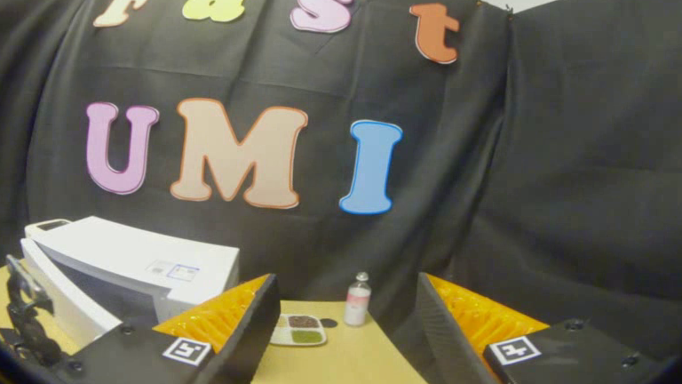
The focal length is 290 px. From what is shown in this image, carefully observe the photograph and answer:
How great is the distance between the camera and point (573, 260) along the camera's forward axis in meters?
0.551

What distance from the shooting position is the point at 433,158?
2.913 ft

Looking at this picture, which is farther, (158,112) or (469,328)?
(158,112)

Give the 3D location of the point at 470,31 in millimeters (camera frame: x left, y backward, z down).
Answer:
(-499, -847, -686)

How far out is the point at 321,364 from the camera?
1.841 ft

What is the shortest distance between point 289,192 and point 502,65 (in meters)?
0.945

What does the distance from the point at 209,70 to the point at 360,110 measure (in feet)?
1.550

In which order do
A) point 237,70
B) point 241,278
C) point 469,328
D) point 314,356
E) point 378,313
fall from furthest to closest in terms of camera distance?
point 378,313
point 241,278
point 237,70
point 314,356
point 469,328

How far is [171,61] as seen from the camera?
653 mm

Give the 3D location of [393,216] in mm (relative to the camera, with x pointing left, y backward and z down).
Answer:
(-168, -901, 91)

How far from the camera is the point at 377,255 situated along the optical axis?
89.7 centimetres

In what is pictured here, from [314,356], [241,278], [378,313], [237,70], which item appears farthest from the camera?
[378,313]

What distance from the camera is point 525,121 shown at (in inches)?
31.15

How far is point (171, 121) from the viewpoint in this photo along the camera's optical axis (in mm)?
686

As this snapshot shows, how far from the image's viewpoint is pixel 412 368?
55.6 cm

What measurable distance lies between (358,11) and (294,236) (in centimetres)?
84.0

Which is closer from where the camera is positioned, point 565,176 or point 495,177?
point 565,176

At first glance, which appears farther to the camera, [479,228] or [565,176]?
[479,228]

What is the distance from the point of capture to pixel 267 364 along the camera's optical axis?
52.5cm

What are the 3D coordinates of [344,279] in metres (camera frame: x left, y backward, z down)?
(-0.011, -0.888, 0.324)

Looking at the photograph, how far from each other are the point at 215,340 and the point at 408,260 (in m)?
0.939

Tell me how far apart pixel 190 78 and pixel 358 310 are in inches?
34.95

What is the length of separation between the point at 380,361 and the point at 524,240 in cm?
56.2
